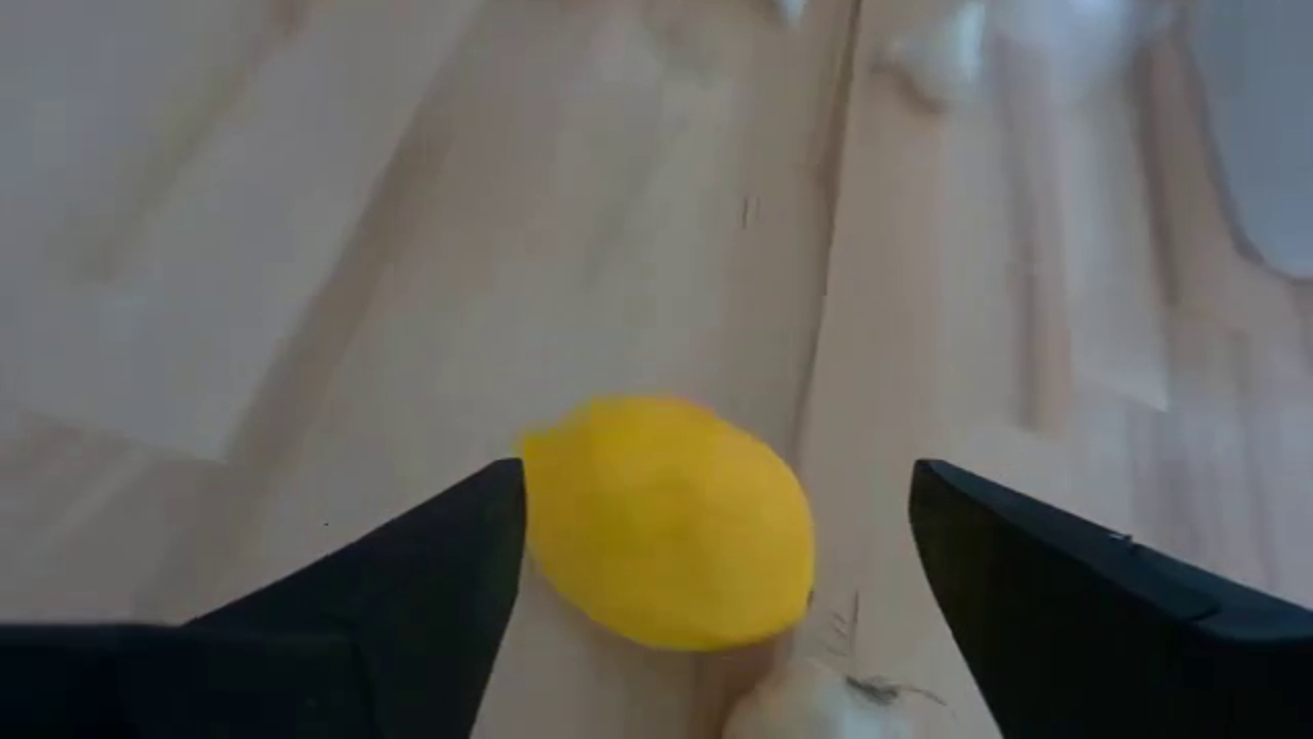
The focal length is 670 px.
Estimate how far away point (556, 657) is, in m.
0.153
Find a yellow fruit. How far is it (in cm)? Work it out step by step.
Location: (667, 501)
Edges: (660, 398), (678, 648)
Apparent size = sqrt((678 - 660)^2 + (648 - 398)^2) = 251 px
Actual size: about 5.1 cm
Distance = focal length * actual size / apparent size = 670 * 5.1 / 251 = 13.6 cm
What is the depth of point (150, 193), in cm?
17.5
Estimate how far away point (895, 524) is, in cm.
18.8
